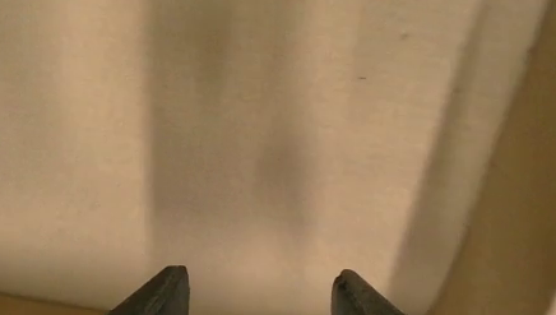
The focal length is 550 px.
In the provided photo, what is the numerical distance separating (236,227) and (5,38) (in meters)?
0.092

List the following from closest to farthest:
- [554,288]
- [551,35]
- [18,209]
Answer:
[554,288]
[551,35]
[18,209]

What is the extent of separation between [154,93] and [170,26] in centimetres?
2.1

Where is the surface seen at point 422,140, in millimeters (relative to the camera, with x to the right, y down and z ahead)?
(46, -5, 176)

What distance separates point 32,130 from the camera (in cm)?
17.8

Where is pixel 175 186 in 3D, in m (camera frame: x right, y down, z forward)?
(-0.034, 0.010, 0.182)

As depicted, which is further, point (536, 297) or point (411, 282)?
point (411, 282)

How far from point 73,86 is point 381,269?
118mm

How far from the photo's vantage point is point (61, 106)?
0.175 m

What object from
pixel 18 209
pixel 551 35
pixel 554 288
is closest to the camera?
pixel 554 288

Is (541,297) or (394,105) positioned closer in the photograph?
(541,297)

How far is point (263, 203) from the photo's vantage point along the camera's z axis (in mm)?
184

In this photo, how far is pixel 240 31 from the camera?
16.7 centimetres

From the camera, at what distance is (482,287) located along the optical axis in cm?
16.3

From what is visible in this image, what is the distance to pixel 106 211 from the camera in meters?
0.186

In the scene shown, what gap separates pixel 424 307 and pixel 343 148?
67 millimetres

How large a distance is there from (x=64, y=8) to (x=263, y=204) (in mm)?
85

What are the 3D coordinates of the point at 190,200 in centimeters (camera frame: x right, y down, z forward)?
(-2.9, 1.5, 18.4)

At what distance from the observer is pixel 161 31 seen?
0.549 ft

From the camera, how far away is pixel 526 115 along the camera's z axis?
0.162 meters

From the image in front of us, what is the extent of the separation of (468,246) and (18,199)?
151 millimetres

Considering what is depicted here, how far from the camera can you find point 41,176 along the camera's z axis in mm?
182
